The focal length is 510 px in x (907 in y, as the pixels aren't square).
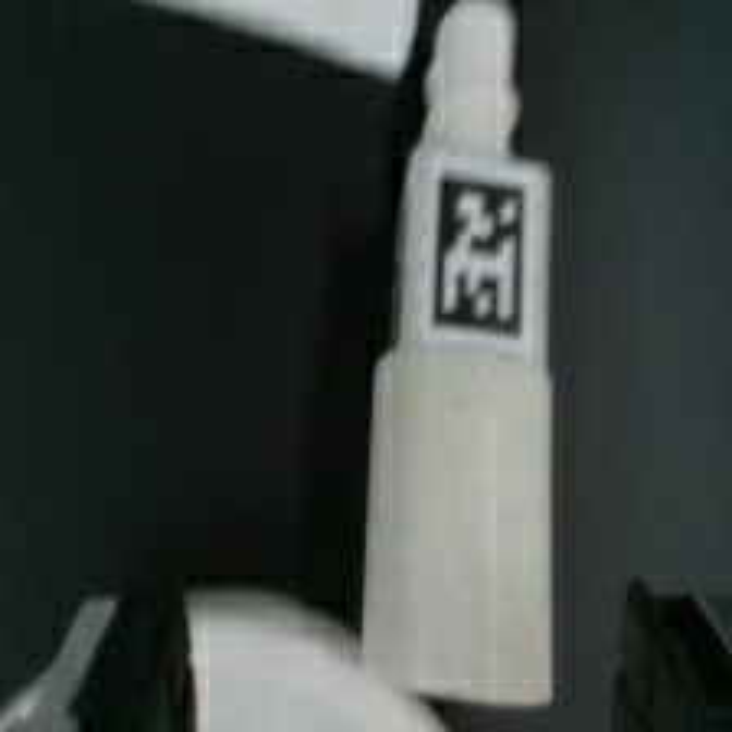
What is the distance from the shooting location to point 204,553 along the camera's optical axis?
0.14 m

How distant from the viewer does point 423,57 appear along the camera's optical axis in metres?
0.14

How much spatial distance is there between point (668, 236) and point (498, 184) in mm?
67

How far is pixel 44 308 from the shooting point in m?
0.14

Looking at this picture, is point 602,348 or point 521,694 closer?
point 521,694

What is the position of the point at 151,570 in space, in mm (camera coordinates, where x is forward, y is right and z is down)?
(139, -59, 32)

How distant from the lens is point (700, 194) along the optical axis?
14.9cm

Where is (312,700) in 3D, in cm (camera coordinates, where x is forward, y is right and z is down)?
(13.4, -1.5, 5.0)

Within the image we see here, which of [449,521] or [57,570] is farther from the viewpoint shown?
[57,570]

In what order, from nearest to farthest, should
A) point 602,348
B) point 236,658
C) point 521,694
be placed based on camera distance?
1. point 521,694
2. point 236,658
3. point 602,348

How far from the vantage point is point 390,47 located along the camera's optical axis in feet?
0.47

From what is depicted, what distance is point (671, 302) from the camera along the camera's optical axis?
148mm

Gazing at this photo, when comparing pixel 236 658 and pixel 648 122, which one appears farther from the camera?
pixel 648 122

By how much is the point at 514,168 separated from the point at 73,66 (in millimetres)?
117

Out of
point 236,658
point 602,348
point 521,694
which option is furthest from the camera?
point 602,348

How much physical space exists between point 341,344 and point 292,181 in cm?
2.9

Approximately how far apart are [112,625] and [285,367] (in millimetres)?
73

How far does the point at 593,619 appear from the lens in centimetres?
14.5

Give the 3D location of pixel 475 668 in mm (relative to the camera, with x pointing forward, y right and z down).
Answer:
(100, 20, 34)

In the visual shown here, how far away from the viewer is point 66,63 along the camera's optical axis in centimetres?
14.0

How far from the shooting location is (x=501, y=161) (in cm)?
11.5

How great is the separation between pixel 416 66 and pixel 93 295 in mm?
95

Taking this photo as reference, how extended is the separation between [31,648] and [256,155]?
95 mm
